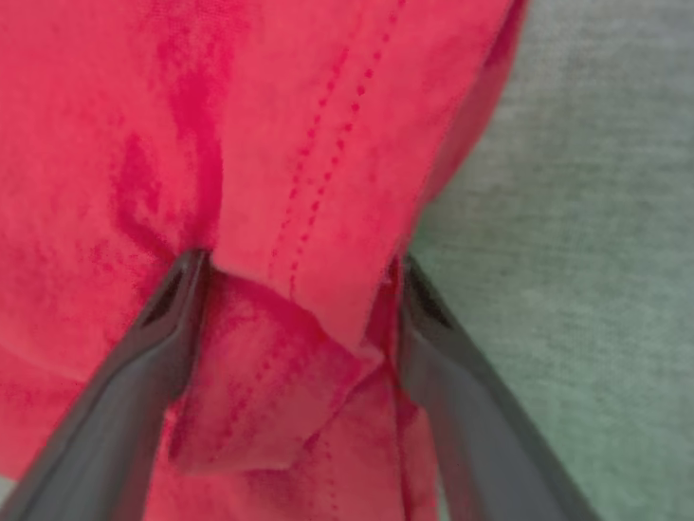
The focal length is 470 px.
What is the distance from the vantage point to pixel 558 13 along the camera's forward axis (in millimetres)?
79

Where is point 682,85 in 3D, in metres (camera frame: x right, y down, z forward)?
(0.053, -0.028, 0.078)

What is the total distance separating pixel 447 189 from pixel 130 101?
67 millimetres

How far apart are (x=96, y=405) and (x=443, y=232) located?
0.068 m

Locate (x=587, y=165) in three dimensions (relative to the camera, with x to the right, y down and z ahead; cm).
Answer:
(4.1, -1.6, 8.4)

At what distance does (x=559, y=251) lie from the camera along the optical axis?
0.090 meters

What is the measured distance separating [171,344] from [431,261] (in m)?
0.052

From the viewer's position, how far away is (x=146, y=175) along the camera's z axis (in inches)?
3.74

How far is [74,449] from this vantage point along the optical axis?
60 millimetres

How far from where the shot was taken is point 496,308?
3.79 inches

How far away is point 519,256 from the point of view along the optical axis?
92mm

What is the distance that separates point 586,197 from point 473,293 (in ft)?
0.087

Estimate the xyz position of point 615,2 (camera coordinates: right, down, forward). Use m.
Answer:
(0.043, -0.042, 0.078)

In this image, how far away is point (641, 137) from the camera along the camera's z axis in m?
0.081

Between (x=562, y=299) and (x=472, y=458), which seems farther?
(x=562, y=299)

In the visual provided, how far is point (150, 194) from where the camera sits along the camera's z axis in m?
0.095

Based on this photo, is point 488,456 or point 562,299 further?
point 562,299

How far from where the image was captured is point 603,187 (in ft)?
0.276

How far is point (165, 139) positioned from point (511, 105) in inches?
2.62

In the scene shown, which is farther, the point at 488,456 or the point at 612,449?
the point at 612,449

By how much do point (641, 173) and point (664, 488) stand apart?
0.191 feet
